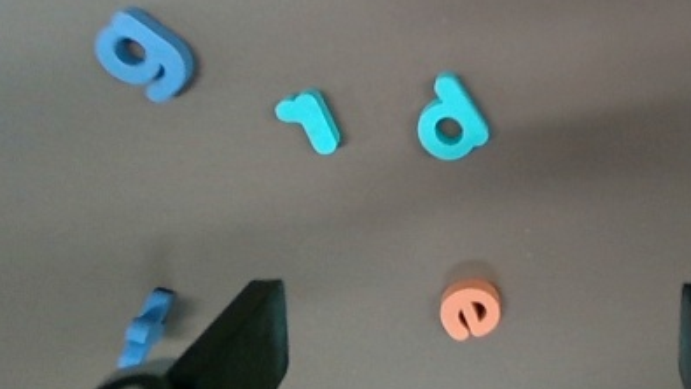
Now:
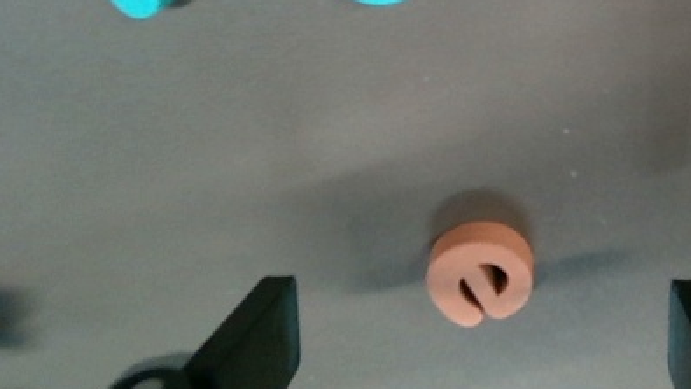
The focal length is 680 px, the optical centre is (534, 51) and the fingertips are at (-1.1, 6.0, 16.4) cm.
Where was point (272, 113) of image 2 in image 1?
[375, 208]
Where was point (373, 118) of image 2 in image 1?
[427, 216]
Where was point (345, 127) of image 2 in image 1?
[412, 219]
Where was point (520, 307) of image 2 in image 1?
[492, 328]
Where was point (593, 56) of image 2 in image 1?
[547, 193]
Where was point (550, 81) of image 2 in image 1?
[523, 204]
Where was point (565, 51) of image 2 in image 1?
[533, 189]
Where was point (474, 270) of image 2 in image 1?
[467, 305]
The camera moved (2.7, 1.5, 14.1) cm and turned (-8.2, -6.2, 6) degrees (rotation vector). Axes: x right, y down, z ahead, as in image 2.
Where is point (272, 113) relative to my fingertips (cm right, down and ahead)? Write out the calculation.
In image 1: (375, 208)
Lens distortion: small
With the camera's turn undone = (375, 208) rotated by (8.2, 6.2, -6) degrees = (465, 118)
Disparity in x = 465 - 272 = 193 px
Pixels from centre = 465 - 534 = -69 px
Depth = (focal length * move right - pixels from centre * move ahead) / disparity = (680 * 2.7 - (-69) * 14.1) / 193 = (1836 - (-972.9)) / 193 = 2808.9 / 193 = 14.6 cm
Right of the camera = (x - centre x) * depth / focal length = (272 - 534) * 14.6 / 680 = -5.6 cm
Down from the camera = (y - centre y) * depth / focal length = (113 - 51) * 14.6 / 680 = 1.3 cm
Offset = (right, down, depth) - fingertips = (-5.6, 1.3, 14.6) - (-1.1, 6.0, 16.4) = (-4.5, -4.7, -1.8) cm
Between the fingers? no
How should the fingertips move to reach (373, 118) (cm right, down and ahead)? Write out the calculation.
In image 1: (427, 216)
Lens distortion: small
With the camera's turn undone = (427, 216) rotated by (8.2, 6.2, -6) degrees = (515, 121)
Disparity in x = 515 - 373 = 142 px
Pixels from centre = 515 - 534 = -19 px
Depth = (focal length * move right - pixels from centre * move ahead) / disparity = (680 * 2.7 - (-19) * 14.1) / 142 = (1836 - (-267.9)) / 142 = 2103.9 / 142 = 14.8 cm
Right of the camera = (x - centre x) * depth / focal length = (373 - 534) * 14.8 / 680 = -3.5 cm
Down from the camera = (y - centre y) * depth / focal length = (118 - 51) * 14.8 / 680 = 1.5 cm
Offset = (right, down, depth) - fingertips = (-3.5, 1.5, 14.8) - (-1.1, 6.0, 16.4) = (-2.4, -4.5, -1.6) cm
Between the fingers? no
